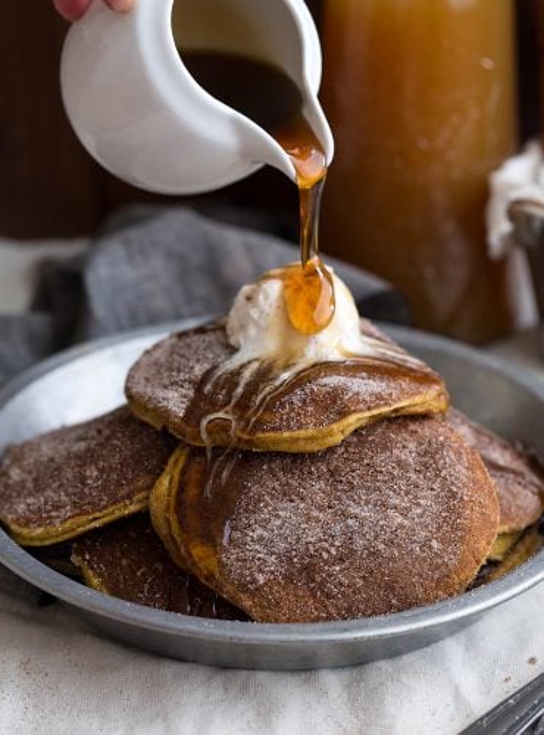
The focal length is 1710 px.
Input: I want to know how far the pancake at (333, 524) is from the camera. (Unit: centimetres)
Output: 51.9
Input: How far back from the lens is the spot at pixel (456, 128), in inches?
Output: 28.7
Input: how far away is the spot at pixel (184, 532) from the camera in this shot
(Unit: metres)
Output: 0.521
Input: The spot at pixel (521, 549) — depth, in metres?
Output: 0.556
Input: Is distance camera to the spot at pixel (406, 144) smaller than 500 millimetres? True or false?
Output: false
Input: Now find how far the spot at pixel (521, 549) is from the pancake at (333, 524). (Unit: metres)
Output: 0.073
